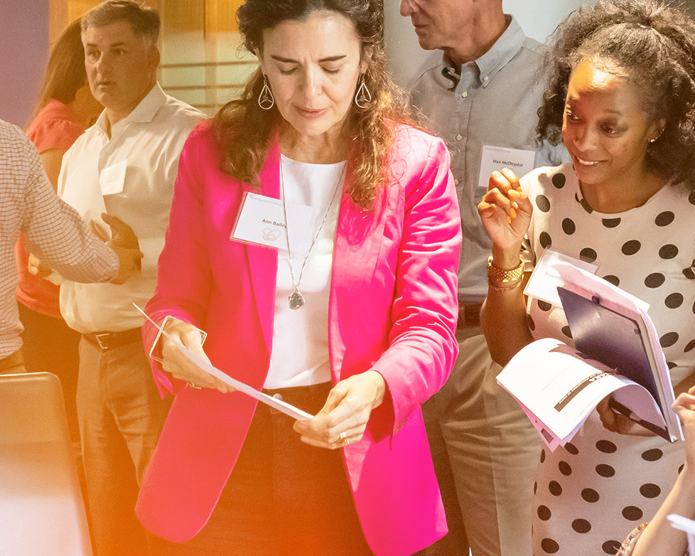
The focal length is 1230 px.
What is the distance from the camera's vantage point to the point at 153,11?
119 inches

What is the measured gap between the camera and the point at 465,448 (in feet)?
9.19

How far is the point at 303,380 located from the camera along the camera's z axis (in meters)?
2.02

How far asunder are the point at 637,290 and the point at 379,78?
618mm

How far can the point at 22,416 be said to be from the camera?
1.82 metres

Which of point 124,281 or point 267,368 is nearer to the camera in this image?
point 267,368

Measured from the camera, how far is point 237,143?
2094 mm

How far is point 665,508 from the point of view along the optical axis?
1571 mm

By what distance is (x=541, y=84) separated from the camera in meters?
2.89

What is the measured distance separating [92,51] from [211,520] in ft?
4.53

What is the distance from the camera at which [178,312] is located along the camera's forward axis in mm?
2040

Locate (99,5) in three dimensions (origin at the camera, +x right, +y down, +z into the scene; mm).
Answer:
(-588, -649, 2970)

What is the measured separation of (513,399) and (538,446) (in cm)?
13

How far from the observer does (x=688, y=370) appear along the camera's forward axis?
226 cm

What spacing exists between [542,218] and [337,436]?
78 centimetres

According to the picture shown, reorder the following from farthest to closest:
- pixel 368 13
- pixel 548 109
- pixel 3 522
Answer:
1. pixel 548 109
2. pixel 368 13
3. pixel 3 522

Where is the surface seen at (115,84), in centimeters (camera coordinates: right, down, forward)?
(-56, -47, 300)

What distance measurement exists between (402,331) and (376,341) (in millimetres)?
48

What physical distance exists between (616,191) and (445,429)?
78 cm

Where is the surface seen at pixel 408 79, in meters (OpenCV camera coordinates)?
(0.17, -0.53, 3.28)

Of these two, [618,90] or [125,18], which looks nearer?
[618,90]

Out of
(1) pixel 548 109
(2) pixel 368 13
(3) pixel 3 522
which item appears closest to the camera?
(3) pixel 3 522

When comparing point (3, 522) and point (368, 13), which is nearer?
point (3, 522)
